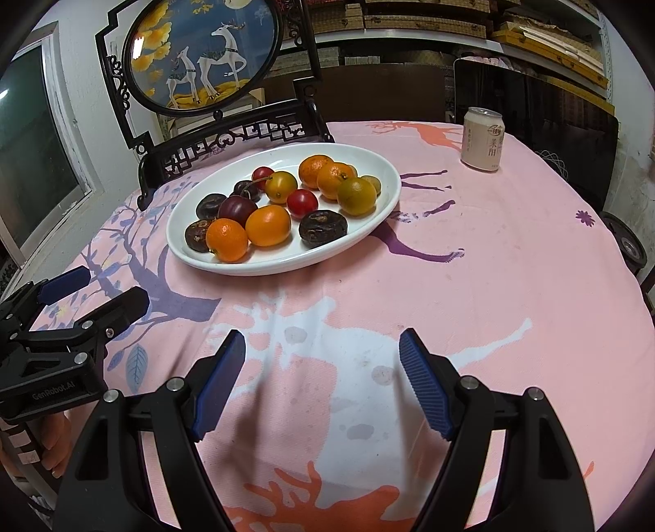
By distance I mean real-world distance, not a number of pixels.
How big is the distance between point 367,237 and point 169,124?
1544mm

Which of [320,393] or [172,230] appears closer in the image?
[320,393]

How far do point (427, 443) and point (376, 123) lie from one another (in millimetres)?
565

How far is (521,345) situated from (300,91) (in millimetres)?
490

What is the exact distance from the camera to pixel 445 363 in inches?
3.36

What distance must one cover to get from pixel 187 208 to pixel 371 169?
22.8 centimetres

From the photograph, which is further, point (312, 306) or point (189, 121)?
point (189, 121)

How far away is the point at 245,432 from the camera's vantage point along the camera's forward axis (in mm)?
121

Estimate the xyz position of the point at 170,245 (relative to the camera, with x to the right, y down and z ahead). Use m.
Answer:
(-0.141, -0.020, 0.199)

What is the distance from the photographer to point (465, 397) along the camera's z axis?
2.56 inches

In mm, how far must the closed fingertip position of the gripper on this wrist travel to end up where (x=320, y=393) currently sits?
38

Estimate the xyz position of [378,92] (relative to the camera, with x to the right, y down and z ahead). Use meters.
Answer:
(0.234, -0.753, 0.878)

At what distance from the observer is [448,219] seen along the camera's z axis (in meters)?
0.229

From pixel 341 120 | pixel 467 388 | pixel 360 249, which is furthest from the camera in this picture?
pixel 341 120

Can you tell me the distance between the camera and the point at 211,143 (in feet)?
1.368

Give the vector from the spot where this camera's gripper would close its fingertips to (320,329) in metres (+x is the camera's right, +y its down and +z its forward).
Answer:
(-0.004, 0.006, 0.037)

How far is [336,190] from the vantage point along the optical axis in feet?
0.794

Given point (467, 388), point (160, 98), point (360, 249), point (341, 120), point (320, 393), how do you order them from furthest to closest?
point (341, 120) > point (160, 98) > point (360, 249) > point (320, 393) > point (467, 388)

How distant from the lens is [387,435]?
111 millimetres

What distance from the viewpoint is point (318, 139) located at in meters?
0.456

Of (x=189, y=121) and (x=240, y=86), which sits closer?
(x=240, y=86)

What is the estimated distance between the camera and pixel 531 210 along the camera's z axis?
8.78 inches

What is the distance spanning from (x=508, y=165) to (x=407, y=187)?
218 mm

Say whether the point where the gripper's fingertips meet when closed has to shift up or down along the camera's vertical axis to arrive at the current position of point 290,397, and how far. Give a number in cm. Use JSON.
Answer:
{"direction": "down", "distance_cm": 4.1}

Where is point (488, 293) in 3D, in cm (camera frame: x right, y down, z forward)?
(12.6, 2.0, 16.3)

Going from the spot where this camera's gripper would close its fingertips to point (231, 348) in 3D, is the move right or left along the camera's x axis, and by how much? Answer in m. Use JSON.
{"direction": "left", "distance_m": 0.042}

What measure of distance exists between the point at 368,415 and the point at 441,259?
0.137 m
